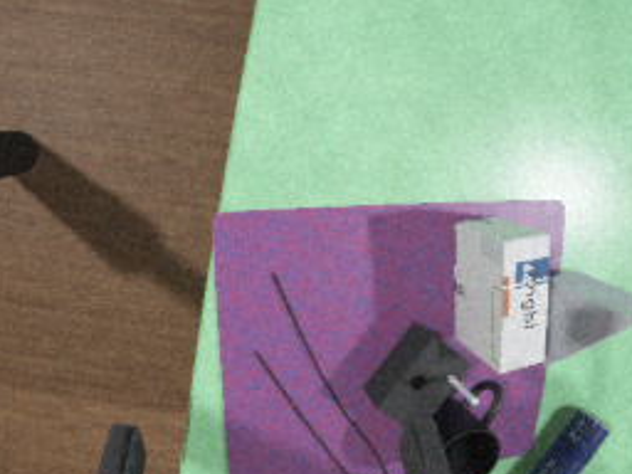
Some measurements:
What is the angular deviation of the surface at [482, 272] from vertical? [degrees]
0
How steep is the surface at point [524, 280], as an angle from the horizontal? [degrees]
0
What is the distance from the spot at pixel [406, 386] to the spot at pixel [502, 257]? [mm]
145
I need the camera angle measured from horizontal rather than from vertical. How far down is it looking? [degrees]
73
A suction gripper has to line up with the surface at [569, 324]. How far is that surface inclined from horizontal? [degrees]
90
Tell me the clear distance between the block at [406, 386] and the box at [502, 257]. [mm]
10
